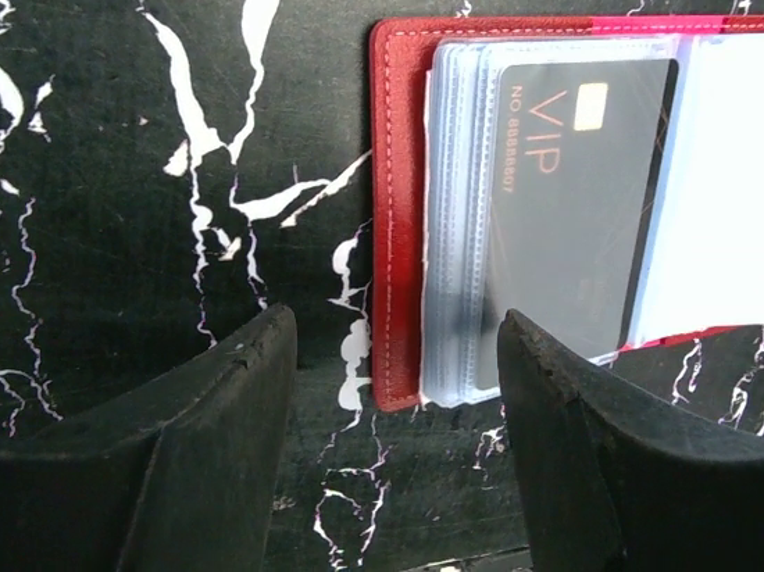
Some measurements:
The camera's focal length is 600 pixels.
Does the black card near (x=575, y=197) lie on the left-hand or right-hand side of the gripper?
Right
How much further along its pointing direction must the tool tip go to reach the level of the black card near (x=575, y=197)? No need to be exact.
0.02 metres
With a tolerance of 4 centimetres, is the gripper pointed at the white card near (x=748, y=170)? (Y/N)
N
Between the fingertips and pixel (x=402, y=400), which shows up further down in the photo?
Pixel (x=402, y=400)
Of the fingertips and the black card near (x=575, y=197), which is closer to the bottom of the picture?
The fingertips
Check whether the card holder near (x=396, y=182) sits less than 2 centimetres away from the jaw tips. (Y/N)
N
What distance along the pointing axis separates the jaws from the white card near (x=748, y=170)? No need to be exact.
0.05 metres
